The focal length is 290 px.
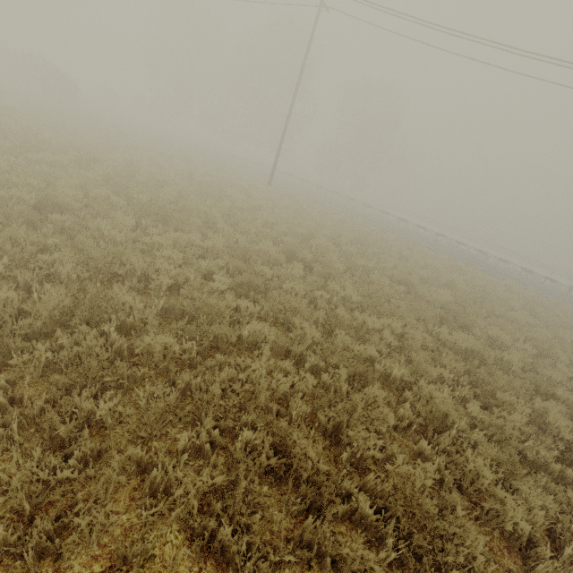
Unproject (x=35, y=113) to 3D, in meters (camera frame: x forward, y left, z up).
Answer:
(16.00, 14.02, 9.68)

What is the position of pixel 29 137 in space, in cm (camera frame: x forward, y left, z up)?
(1139, 1020, 593)

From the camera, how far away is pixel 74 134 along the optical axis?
14617 millimetres

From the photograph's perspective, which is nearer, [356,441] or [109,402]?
[109,402]

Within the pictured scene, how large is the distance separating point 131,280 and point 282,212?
35.1ft

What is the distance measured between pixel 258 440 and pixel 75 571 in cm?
177

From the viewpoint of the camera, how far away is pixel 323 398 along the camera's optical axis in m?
4.21

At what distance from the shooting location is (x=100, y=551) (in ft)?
7.73

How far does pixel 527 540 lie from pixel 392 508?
2.00 meters

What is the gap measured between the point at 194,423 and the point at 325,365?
2595mm

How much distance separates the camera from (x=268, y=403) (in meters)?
4.05

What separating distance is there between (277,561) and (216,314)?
3.67 m

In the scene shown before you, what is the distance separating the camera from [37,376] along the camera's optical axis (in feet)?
11.2

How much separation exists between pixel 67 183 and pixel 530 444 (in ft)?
38.4

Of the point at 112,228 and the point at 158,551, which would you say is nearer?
the point at 158,551

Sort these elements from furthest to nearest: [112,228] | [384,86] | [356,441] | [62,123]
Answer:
[384,86] → [62,123] → [112,228] → [356,441]

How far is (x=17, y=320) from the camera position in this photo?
3939 millimetres

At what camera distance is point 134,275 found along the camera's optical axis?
5.56m

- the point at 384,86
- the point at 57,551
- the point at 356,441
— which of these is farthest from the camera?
the point at 384,86

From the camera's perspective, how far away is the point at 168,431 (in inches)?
135

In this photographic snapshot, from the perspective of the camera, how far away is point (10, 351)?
3480 millimetres

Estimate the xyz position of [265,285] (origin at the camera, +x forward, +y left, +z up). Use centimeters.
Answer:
(739, 54, 3)

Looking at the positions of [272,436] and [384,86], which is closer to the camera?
[272,436]
